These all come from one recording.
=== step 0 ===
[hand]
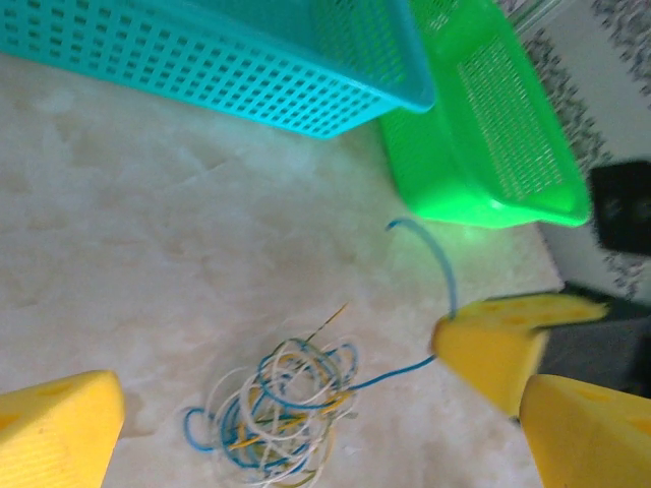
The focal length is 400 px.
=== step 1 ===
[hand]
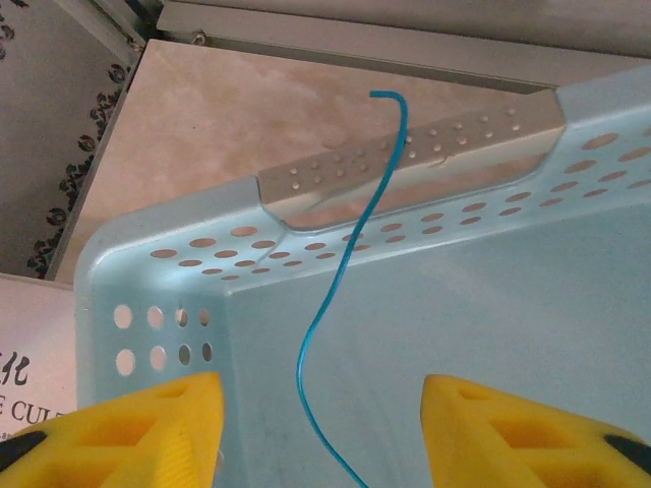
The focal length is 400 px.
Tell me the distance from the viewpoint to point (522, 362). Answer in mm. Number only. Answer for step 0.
138
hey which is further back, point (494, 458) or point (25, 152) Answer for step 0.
point (494, 458)
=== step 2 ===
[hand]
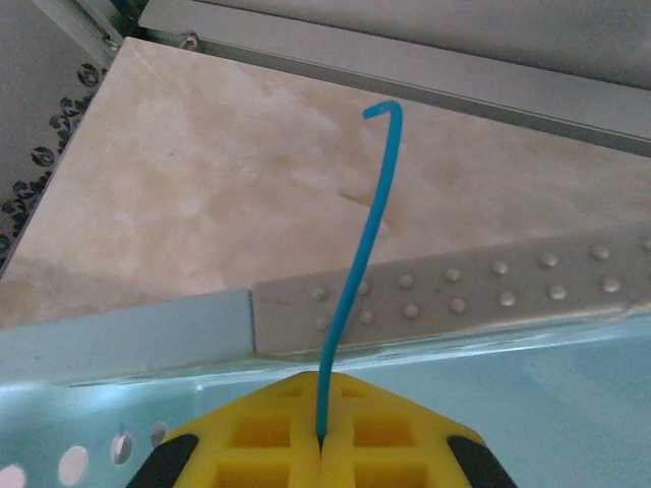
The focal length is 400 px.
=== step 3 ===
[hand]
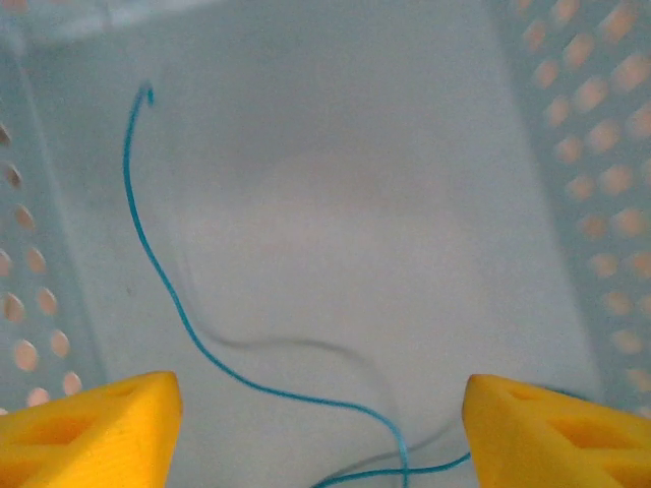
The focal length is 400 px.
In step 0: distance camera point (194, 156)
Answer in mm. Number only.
304
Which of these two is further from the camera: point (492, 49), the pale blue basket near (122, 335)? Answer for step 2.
point (492, 49)
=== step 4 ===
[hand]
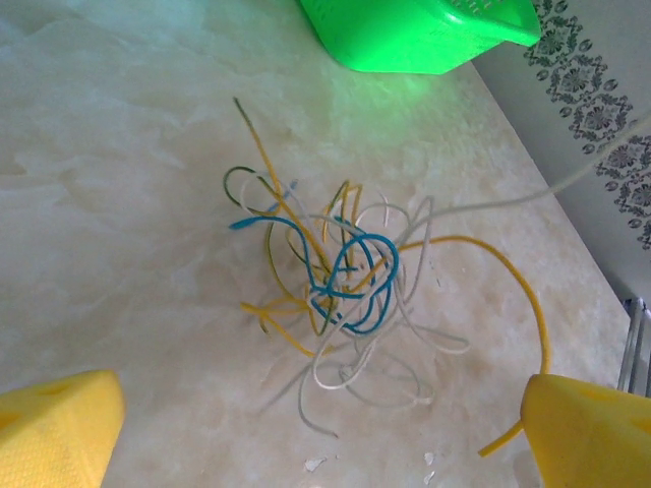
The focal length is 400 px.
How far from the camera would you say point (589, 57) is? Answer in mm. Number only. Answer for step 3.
126
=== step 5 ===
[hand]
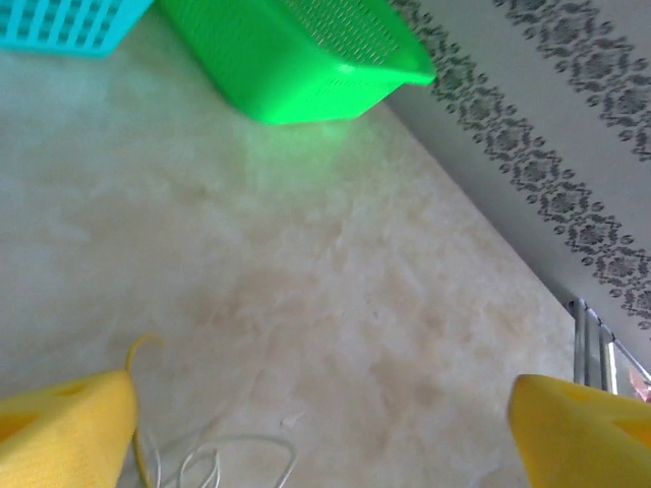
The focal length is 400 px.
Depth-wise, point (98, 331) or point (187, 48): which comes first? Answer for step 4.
point (98, 331)
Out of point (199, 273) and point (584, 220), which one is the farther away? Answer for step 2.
point (199, 273)
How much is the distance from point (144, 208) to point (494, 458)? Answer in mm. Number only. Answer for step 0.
363
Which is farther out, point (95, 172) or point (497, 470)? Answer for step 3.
point (95, 172)
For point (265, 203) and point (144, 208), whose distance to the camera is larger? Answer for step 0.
point (265, 203)
